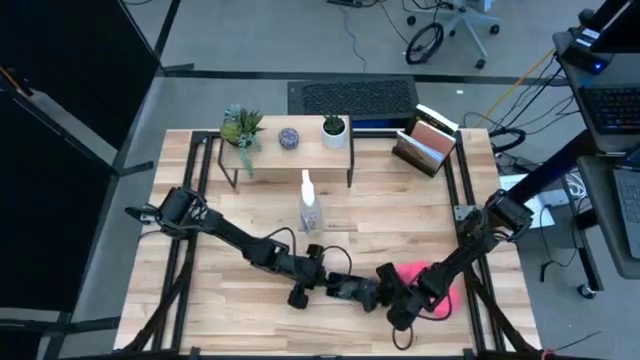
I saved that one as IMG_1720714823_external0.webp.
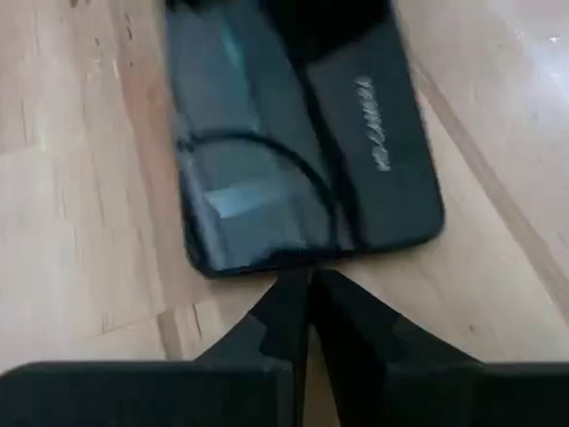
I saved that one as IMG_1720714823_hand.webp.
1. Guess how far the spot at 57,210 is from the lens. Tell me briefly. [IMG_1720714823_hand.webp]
0.13 meters.
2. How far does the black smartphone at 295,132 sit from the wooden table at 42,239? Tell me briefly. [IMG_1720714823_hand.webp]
Best guess: 0.09 meters.
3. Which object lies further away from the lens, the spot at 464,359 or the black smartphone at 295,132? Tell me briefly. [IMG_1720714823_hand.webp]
The more distant is the black smartphone at 295,132.
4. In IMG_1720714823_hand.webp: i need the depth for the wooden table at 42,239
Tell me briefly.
It's 0.12 meters away.
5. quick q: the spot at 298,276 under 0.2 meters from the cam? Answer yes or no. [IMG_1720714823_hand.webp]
Yes
